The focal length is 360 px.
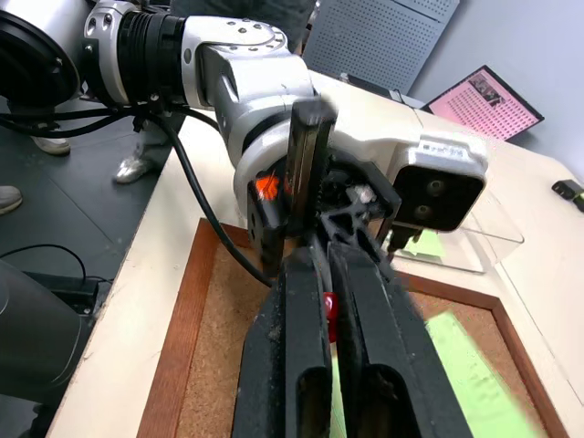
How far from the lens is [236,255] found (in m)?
0.23

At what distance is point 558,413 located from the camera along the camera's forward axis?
276mm

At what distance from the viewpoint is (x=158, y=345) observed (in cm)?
20.8

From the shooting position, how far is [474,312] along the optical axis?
0.31 m

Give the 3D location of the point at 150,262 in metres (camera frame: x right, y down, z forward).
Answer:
(-0.094, 0.028, 0.245)

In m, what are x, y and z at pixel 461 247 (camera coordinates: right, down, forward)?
(0.188, 0.029, 0.385)

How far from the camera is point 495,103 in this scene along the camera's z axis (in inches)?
36.24

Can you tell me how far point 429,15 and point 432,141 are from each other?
4.120ft

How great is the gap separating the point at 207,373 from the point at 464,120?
988mm

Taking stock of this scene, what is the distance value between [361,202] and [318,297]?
7.6 cm

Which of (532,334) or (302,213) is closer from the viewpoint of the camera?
(302,213)

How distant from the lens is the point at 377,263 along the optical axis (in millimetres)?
101

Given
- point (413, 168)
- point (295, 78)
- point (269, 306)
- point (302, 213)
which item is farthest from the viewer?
point (295, 78)

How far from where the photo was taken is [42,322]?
326 millimetres

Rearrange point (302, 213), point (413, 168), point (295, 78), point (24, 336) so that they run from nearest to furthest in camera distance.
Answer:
point (302, 213)
point (413, 168)
point (295, 78)
point (24, 336)

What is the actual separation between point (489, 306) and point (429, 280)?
0.208 ft

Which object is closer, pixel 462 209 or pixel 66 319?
pixel 462 209

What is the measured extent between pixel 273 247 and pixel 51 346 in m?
0.32

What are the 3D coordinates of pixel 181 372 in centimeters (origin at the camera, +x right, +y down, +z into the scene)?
(-5.7, 8.2, 19.3)

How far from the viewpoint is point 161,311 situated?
0.22 m

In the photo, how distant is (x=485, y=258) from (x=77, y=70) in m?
0.39

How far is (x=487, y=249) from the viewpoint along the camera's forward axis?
0.36 m
